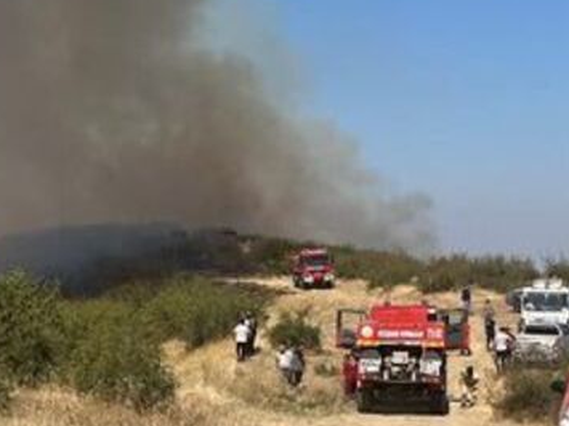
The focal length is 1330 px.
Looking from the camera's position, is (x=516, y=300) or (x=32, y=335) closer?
(x=32, y=335)

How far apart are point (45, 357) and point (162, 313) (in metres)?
21.2

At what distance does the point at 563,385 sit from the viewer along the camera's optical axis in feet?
60.1

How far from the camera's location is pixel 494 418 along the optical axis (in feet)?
82.0

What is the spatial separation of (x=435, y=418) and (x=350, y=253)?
119 feet

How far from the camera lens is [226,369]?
116 ft

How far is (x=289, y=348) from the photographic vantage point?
33.8m

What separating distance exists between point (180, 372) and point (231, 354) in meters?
3.50

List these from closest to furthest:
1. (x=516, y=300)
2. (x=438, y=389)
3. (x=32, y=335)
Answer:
(x=32, y=335) < (x=438, y=389) < (x=516, y=300)

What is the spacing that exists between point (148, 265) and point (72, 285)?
4468 millimetres

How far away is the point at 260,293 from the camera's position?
165 feet

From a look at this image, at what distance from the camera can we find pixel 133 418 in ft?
59.2

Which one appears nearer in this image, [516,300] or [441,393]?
[441,393]

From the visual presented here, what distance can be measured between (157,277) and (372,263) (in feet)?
31.2

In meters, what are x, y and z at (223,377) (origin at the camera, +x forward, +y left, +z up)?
(32.39, 1.50, -4.00)

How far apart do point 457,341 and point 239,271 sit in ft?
107

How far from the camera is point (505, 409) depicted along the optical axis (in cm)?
2489

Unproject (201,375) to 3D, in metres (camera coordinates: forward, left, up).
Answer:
(32.98, 2.09, -4.04)

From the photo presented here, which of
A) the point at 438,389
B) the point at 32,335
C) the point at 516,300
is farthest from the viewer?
the point at 516,300

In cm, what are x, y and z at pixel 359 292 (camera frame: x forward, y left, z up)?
(5346, -297, -317)

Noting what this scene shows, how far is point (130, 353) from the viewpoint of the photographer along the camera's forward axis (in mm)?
20244

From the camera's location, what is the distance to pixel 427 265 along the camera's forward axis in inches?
2283
